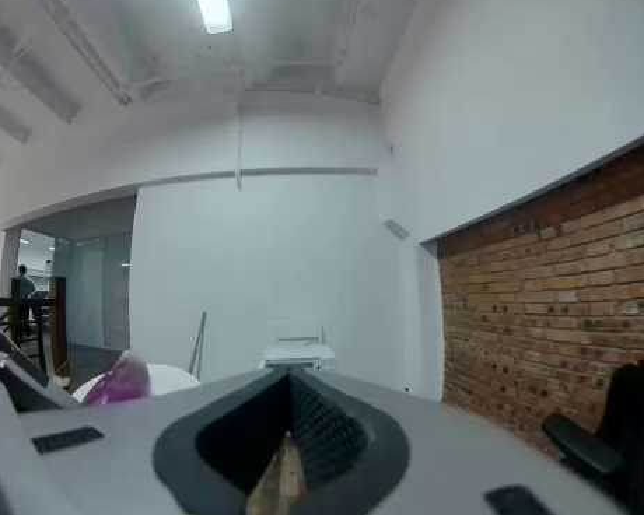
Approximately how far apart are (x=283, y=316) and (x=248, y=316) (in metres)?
0.270

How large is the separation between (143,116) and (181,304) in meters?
2.111

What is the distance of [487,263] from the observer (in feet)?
3.735

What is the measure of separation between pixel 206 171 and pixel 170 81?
1382 millimetres

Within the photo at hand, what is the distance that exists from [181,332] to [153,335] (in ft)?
0.909

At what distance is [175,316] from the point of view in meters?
1.415

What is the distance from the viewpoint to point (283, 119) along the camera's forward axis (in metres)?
1.776

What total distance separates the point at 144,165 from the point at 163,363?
5.985 feet

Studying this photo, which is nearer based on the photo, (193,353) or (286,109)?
(193,353)

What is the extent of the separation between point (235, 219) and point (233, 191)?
0.261 metres

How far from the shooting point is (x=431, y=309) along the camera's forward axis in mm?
1564

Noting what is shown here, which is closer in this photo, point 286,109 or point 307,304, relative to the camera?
point 307,304

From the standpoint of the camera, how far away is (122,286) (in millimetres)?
2085

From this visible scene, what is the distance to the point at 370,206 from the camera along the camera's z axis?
1804 millimetres

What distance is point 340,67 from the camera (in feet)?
5.703

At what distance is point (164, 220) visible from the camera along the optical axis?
1521 millimetres

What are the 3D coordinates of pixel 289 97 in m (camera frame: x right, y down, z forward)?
(-0.288, -1.626, 1.830)

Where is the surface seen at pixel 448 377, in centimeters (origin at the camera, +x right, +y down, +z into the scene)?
(99.1, 89.7, 139.6)

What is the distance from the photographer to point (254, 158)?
5.467ft

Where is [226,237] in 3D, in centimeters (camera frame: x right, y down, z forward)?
(-76.6, -16.7, 158.1)

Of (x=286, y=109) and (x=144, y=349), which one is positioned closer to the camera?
(x=144, y=349)
